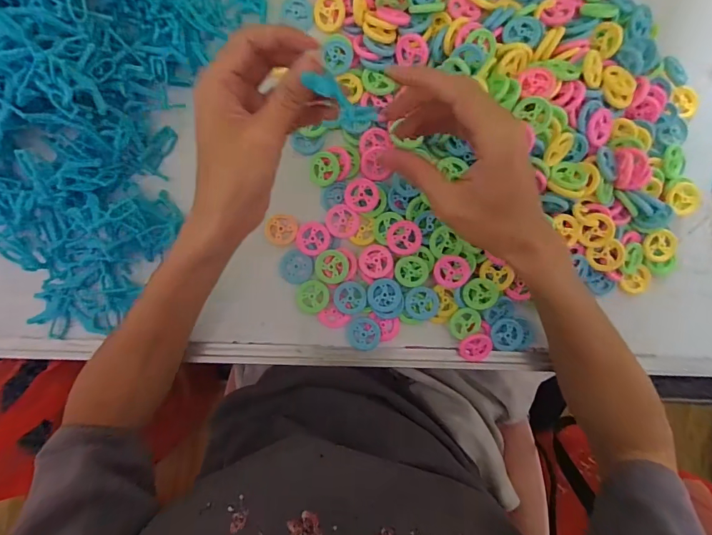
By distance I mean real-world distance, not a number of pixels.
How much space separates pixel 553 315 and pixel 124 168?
1.219 feet

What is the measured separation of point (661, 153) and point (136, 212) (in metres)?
0.462

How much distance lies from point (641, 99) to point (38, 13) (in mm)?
486

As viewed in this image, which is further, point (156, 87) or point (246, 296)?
point (246, 296)

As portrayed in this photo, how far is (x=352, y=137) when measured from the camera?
36.1 centimetres

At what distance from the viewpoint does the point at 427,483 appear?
1.377 ft

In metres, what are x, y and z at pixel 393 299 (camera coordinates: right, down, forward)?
(0.033, 0.028, 0.361)

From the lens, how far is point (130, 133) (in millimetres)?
338

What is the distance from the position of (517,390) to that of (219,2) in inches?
20.87

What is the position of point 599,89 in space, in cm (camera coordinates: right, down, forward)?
(20.5, -15.0, 34.2)

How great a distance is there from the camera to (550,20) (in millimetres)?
358

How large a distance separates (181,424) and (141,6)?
688 millimetres

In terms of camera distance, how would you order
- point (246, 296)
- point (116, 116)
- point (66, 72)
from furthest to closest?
1. point (246, 296)
2. point (116, 116)
3. point (66, 72)

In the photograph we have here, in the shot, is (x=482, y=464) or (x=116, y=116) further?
(x=482, y=464)

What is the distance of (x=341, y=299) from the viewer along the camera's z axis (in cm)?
36.2

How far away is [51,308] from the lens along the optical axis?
1.161 feet

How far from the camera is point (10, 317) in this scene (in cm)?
35.7

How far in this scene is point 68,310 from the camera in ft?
1.177

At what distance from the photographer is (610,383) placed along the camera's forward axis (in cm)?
31.8

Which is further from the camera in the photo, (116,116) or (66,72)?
(116,116)

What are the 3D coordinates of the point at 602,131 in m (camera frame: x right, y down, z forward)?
(0.209, -0.116, 0.344)

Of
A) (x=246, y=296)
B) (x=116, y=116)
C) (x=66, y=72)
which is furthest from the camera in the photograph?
(x=246, y=296)

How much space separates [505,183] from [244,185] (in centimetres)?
15.8
